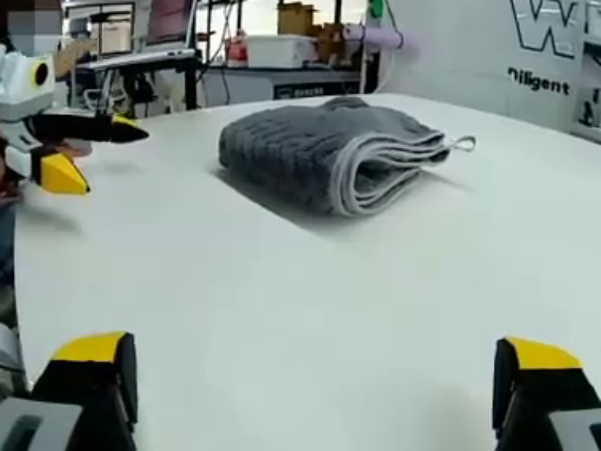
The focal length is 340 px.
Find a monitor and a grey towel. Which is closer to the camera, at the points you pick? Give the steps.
Monitor: at (174, 0), depth ≈ 74.9 cm
Grey towel: at (343, 156), depth ≈ 24.4 cm
Depths: 24.4 < 74.9
Closer to the camera: grey towel
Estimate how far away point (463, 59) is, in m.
2.598
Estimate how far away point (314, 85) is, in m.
2.500
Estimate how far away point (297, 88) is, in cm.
238.7
